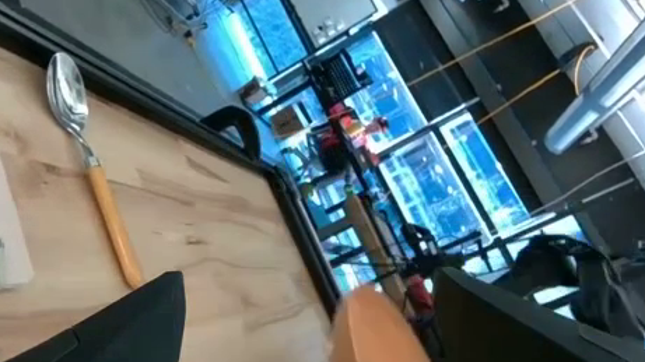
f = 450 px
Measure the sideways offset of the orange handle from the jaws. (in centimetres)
12.2 left
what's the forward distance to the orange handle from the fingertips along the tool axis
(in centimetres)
21.3
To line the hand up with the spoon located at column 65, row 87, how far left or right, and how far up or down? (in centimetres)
16.4 left; 2.7 up
